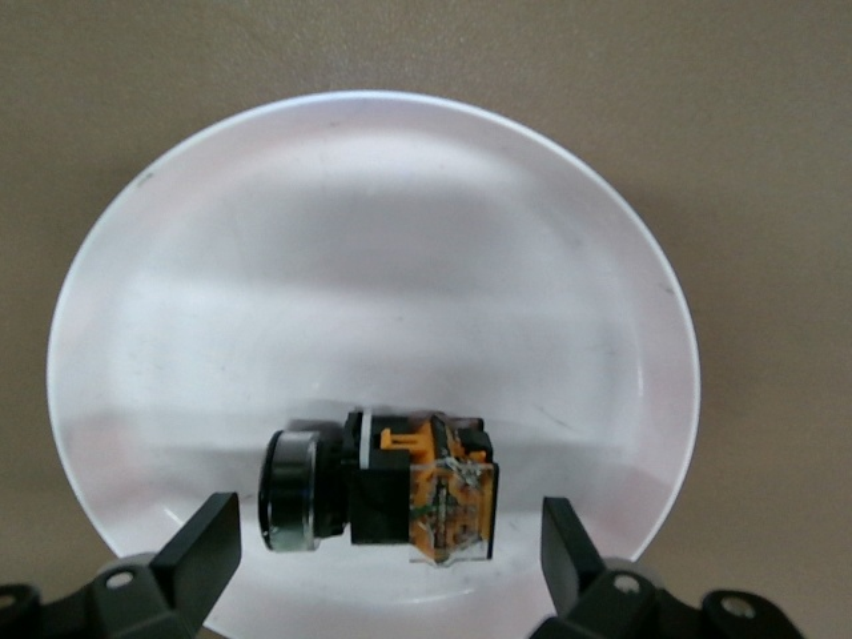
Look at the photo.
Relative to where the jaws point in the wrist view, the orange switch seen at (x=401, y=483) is 0.017 m up.
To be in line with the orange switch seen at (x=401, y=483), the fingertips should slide 0.003 m right.
